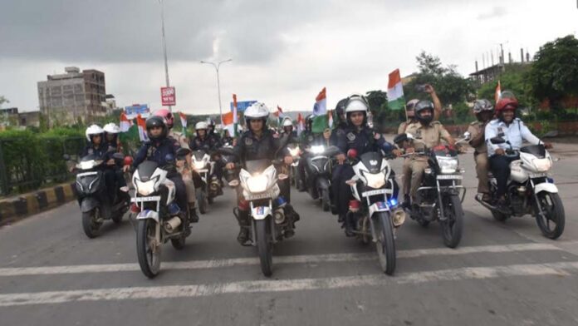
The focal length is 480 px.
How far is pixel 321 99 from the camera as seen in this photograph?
9758mm

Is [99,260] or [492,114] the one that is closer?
[99,260]

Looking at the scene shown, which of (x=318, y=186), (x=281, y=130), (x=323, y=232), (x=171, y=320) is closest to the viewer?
(x=171, y=320)

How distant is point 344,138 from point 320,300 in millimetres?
2098

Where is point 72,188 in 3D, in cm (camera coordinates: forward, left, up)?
(1141, 514, -60)

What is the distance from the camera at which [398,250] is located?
5414 mm

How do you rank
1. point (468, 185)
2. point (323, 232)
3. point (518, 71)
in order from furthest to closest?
point (518, 71) → point (468, 185) → point (323, 232)

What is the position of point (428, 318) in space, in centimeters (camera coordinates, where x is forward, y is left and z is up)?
(350, -102, -113)

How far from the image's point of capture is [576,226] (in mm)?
6137

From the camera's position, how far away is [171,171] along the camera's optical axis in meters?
5.58

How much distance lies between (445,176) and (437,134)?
3.65 ft

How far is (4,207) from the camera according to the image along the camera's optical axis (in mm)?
8719

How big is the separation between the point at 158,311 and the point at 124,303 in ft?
1.29

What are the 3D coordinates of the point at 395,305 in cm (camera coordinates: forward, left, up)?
(375, -83, -111)

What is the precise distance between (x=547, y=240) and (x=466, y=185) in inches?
201

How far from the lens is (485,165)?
21.3ft

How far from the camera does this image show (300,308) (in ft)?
12.3

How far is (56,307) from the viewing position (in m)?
4.02

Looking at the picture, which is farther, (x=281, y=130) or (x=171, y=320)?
(x=281, y=130)

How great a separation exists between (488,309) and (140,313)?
2681mm

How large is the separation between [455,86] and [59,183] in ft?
136

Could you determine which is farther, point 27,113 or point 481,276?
point 27,113

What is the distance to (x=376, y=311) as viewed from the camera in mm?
3654
